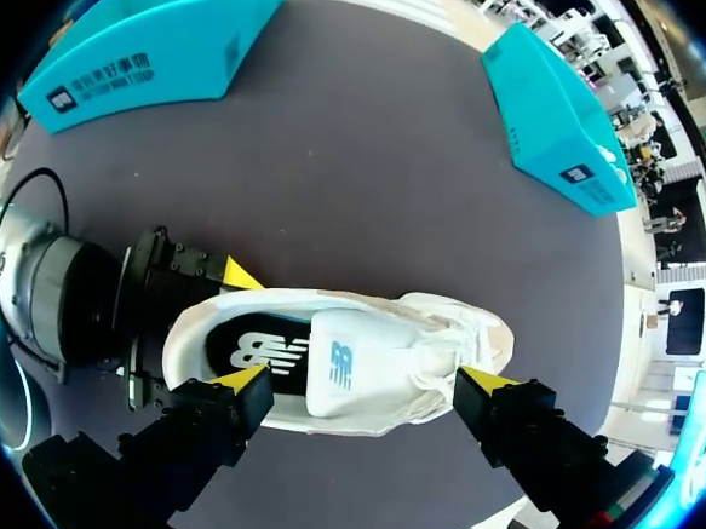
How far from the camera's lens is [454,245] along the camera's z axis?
26.8cm

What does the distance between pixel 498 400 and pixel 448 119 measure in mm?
345

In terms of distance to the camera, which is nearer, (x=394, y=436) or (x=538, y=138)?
(x=394, y=436)

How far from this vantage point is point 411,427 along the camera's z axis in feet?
0.758

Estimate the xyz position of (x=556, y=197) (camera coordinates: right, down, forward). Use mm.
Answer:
(373, -130, 349)

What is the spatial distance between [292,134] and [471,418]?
0.889 ft

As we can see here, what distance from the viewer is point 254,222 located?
8.48 inches

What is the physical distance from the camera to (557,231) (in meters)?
0.336

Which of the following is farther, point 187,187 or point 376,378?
point 187,187

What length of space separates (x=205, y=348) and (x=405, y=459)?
24.2 centimetres

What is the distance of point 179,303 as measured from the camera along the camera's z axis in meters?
0.148

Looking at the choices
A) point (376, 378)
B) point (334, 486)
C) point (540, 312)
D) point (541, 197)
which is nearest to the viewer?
point (376, 378)

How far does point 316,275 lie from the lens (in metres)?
0.225

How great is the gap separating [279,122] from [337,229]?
133 mm

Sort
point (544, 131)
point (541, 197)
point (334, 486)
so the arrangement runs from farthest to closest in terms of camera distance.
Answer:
1. point (541, 197)
2. point (544, 131)
3. point (334, 486)

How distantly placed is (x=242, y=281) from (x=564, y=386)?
1.789 ft

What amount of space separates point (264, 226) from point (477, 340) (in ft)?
0.657

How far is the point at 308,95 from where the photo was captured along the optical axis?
0.798 ft

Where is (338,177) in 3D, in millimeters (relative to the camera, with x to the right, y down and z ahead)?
(-15, -86, 240)

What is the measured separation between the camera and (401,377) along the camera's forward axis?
14.4 centimetres

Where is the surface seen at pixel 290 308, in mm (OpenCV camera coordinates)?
(-36, 25, 143)

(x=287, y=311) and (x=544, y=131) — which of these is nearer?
(x=287, y=311)

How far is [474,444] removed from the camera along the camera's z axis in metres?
0.250
